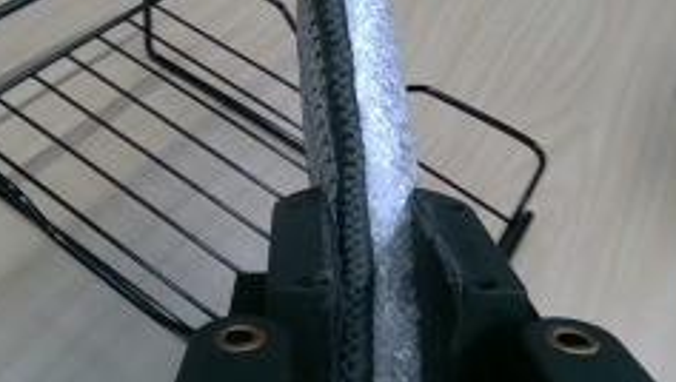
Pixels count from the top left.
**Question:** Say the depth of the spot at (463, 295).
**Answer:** The spot at (463, 295) sits 3.1 inches from the camera.

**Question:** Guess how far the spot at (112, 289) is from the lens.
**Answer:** The spot at (112, 289) sits 9.1 inches from the camera.

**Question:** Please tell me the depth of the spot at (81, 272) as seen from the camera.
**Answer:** Measured from the camera, the spot at (81, 272) is 9.2 inches away.

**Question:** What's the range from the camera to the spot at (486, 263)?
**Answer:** Measured from the camera, the spot at (486, 263) is 3.3 inches away.

